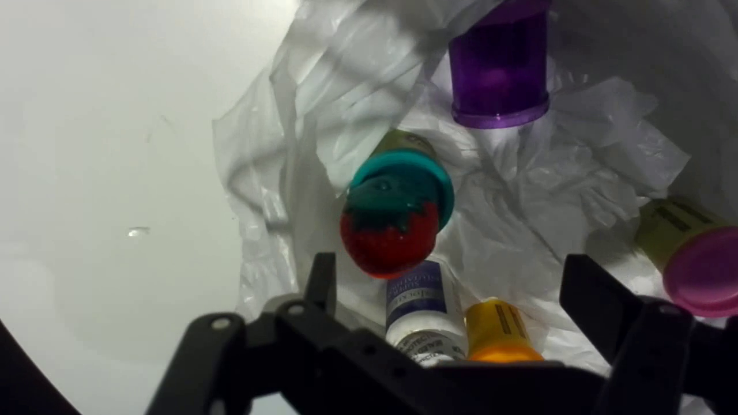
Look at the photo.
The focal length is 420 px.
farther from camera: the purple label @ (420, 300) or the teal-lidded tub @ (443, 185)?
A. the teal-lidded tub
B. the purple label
B
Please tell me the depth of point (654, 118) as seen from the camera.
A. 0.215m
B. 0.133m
A
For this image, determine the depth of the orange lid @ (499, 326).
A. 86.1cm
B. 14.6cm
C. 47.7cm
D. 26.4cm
D
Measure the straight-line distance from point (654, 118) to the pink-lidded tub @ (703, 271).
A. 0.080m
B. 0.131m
A
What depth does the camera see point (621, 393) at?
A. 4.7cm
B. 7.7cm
B
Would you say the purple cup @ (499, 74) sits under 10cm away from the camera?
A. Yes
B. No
B
